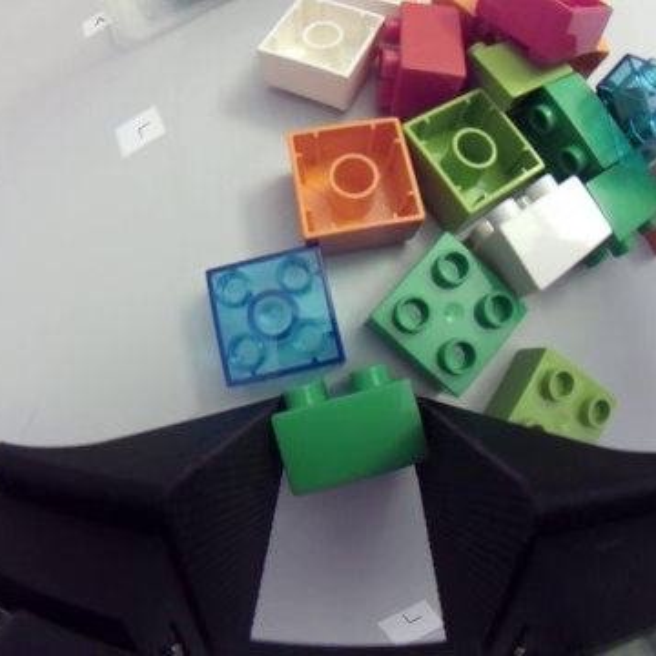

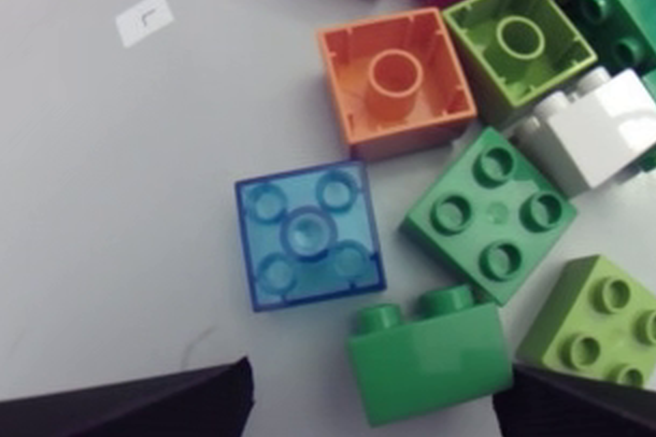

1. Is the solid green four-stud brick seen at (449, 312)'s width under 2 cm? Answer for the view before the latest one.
No
